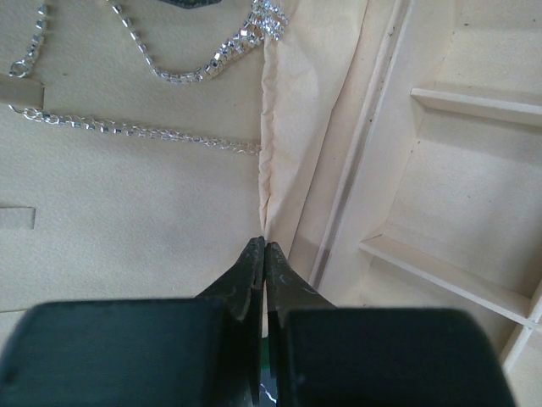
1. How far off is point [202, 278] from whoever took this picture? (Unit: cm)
about 16.0 centimeters
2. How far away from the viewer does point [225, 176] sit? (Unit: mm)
about 145 millimeters
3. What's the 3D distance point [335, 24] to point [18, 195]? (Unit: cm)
about 13.2 centimeters
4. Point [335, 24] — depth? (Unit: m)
about 0.132 meters
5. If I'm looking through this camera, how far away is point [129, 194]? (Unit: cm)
about 12.7 centimeters
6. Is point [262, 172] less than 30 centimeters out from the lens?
yes
